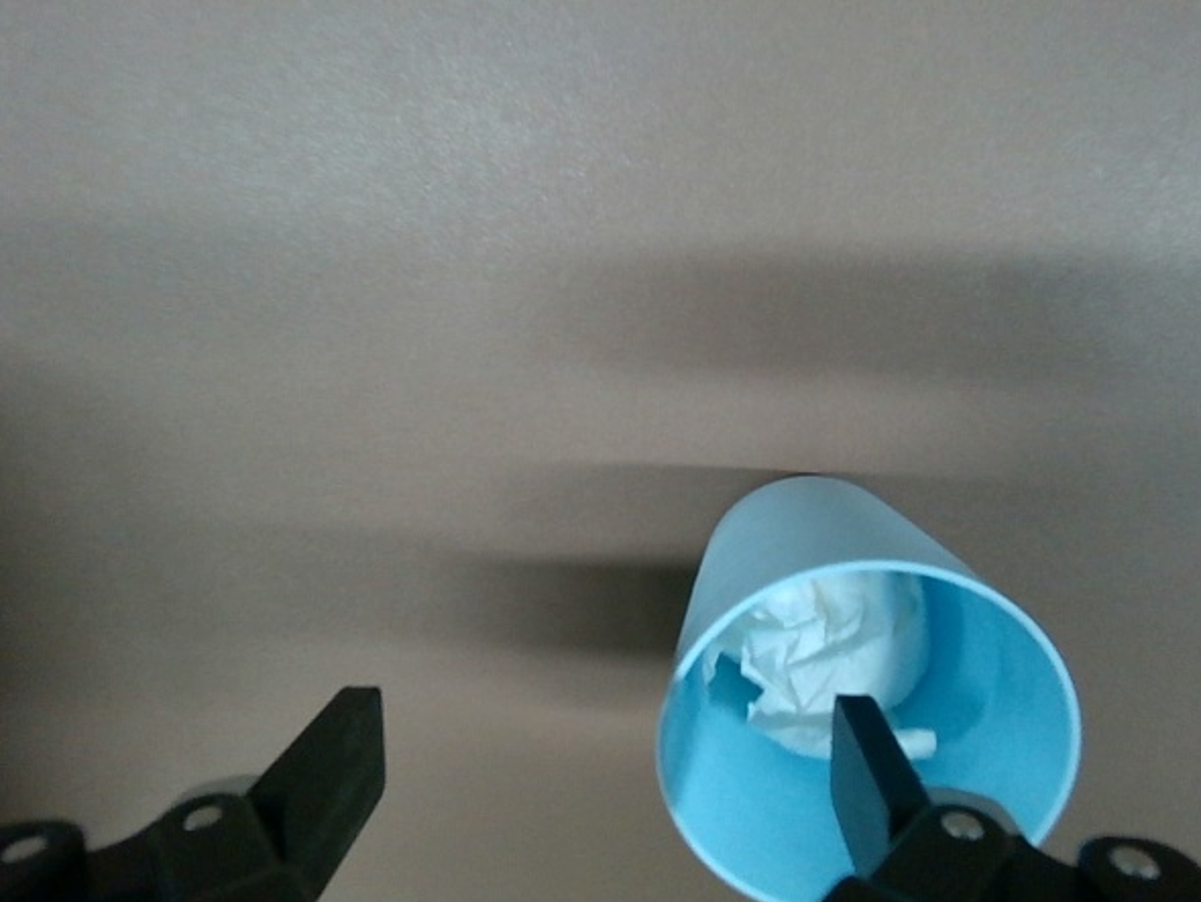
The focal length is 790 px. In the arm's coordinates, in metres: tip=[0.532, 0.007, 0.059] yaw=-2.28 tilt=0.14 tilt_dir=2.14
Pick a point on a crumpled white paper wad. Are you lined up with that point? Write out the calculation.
Crumpled white paper wad: at (825, 660)
Where the gripper would land: (630, 606)
Offset right in the image ≈ 0.049 m
Offset up in the image ≈ 0.004 m
Image right, in the arm's axes = (cos(yaw), sin(yaw)) = (cos(-2.28), sin(-2.28)) = (-0.651, -0.759)
Image up, in the arm's axes = (-sin(yaw), cos(yaw)) = (0.759, -0.651)
Move = offset right × image right + offset up × image up = 0.049 × (-0.651, -0.759) + 0.004 × (0.759, -0.651) = (-0.029, -0.040) m
Goal = tip + move = (0.532, 0.007) + (-0.029, -0.040) = (0.503, -0.033) m
Length of the move = √((-0.029)² + (-0.040)²) = 0.049 m
Lined up (within 0.02 m)? 0.049 ≥ 0.02, so no
